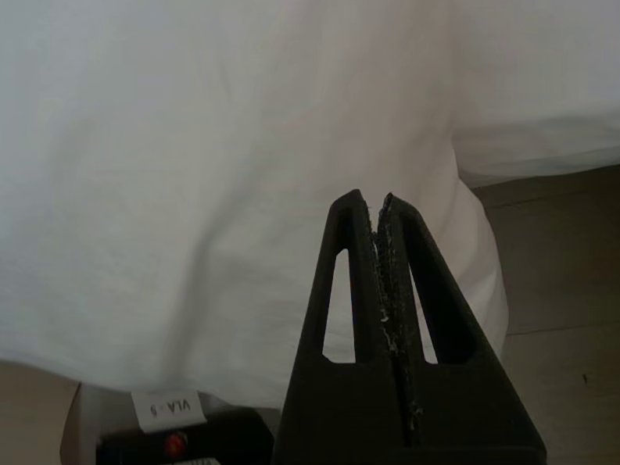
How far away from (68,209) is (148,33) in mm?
100

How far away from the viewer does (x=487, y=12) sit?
0.23 m

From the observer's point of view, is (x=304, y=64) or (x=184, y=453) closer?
(x=304, y=64)

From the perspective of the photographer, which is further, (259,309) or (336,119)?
(259,309)

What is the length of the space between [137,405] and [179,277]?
572 mm

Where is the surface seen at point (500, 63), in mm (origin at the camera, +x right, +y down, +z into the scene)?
(93, -82, 240)

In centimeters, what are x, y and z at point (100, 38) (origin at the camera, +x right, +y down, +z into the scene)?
(-8.6, -8.0, 21.3)

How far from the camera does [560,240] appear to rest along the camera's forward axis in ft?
2.36

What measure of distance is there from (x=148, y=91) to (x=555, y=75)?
7.39 inches

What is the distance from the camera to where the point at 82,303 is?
311mm

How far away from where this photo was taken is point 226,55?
8.01 inches

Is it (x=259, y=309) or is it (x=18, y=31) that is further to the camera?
(x=259, y=309)

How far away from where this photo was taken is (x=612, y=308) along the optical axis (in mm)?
692

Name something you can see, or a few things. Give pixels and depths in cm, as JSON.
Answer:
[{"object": "floor", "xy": [588, 324], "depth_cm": 70.8}]

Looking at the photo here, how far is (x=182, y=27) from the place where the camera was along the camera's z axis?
0.669 feet

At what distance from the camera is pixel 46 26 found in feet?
0.71

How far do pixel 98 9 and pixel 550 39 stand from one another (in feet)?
0.66

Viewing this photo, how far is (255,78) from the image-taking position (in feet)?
0.67
